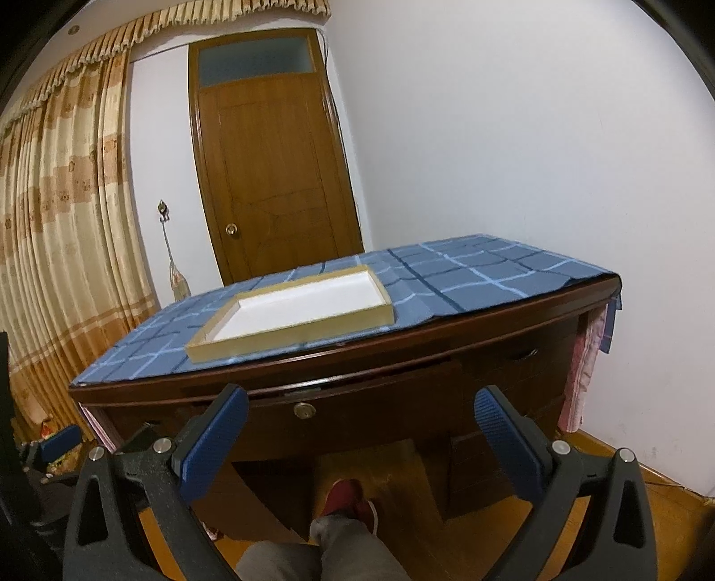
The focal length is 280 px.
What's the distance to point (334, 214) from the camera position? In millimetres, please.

1688 millimetres, roughly.

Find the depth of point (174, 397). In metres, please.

It's 0.336 metres away.

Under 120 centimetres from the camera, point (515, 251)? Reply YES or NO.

YES

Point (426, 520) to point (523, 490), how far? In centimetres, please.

Roughly 88.1 centimetres.

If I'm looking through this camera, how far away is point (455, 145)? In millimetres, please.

Maybe 779 millimetres.

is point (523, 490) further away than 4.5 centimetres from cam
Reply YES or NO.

YES

